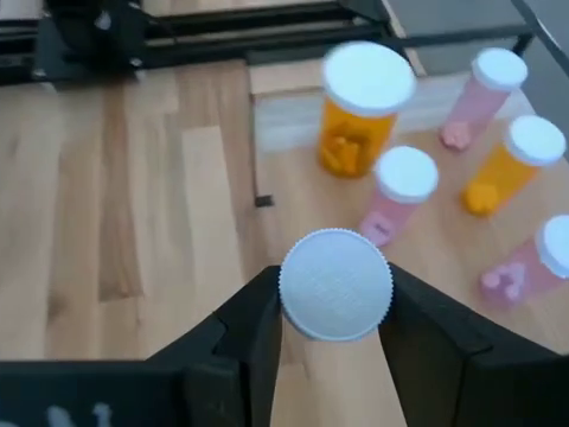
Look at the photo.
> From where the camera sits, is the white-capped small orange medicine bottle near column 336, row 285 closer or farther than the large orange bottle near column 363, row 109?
closer
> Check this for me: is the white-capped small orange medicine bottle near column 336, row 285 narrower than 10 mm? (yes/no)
No.
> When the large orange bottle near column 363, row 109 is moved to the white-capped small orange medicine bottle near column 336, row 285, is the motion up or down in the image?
down
